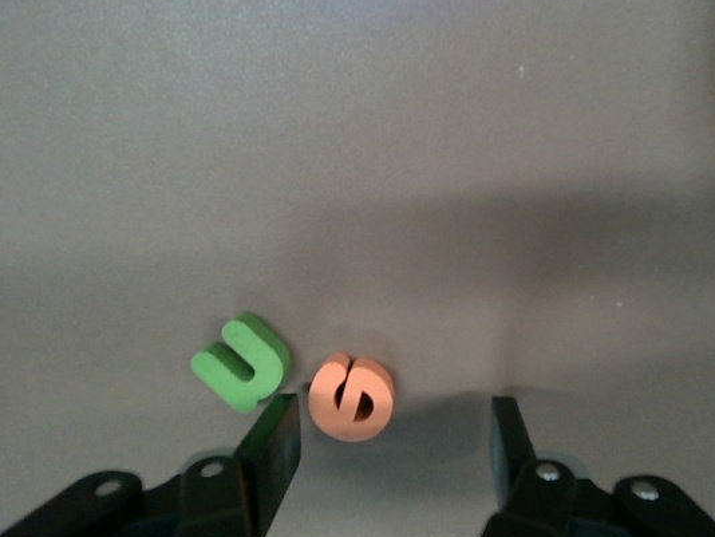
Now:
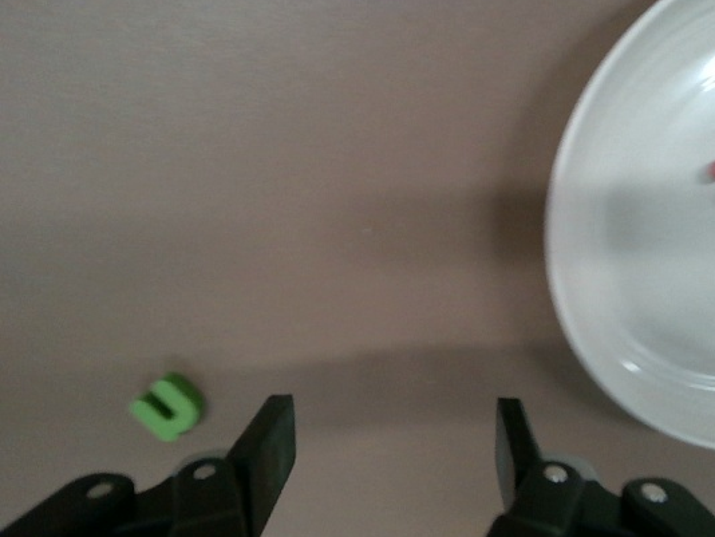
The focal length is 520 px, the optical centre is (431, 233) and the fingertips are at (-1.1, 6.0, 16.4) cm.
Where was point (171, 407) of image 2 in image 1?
[249, 362]
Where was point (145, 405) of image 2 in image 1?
[213, 359]
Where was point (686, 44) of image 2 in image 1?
out of view
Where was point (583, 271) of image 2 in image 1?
out of view
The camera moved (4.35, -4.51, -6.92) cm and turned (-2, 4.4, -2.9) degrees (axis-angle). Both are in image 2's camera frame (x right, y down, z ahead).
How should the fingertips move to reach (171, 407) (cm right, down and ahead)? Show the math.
In image 1: (249, 362)
Lens distortion: small
With the camera's turn undone = (249, 362) rotated by (2, -4.4, 2.9) degrees = (198, 336)
Shift in y = 336 - 407 = -71 px
Pixels from centre = 336 - 233 = 103 px
Depth = (focal length * move down - pixels from centre * move ahead) / shift = (520 * (-4.51) - 103 * (-6.92)) / (-71) = (-2345.2 - (-712.76)) / (-71) = -1632.44 / (-71) = 23.0 cm
Right of the camera ≈ -11.6 cm
Down from the camera ≈ 7.8 cm
Offset = (right, down, depth) - fingertips = (-11.6, 7.8, 23.0) - (-1.1, 6.0, 16.4) = (-10.5, 1.8, 6.6) cm
Between the fingers? no
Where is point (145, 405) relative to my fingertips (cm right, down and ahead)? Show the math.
In image 1: (213, 359)
Lens distortion: small
With the camera's turn undone = (213, 359) rotated by (2, -4.4, 2.9) degrees = (160, 332)
Shift in y = 332 - 405 = -73 px
Pixels from centre = 332 - 233 = 99 px
Depth = (focal length * move down - pixels from centre * move ahead) / shift = (520 * (-4.51) - 99 * (-6.92)) / (-73) = (-2345.2 - (-685.08)) / (-73) = -1660.12 / (-73) = 22.7 cm
Right of the camera ≈ -12.7 cm
Down from the camera ≈ 7.6 cm
Offset = (right, down, depth) - fingertips = (-12.7, 7.6, 22.7) - (-1.1, 6.0, 16.4) = (-11.6, 1.6, 6.3) cm
Between the fingers? no
